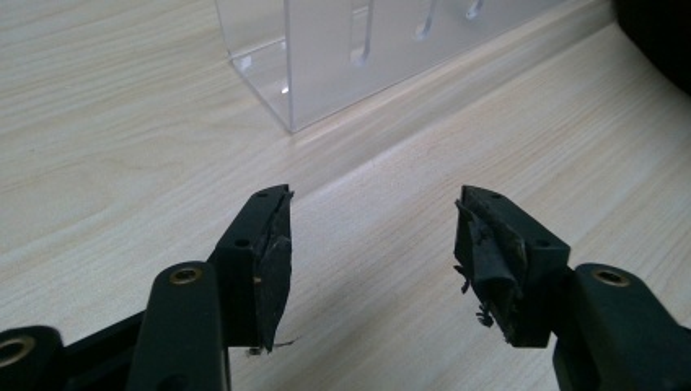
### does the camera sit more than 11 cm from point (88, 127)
Yes.

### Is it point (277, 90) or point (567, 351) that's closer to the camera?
point (567, 351)

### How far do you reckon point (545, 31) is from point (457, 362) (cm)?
23

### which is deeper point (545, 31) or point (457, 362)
point (545, 31)

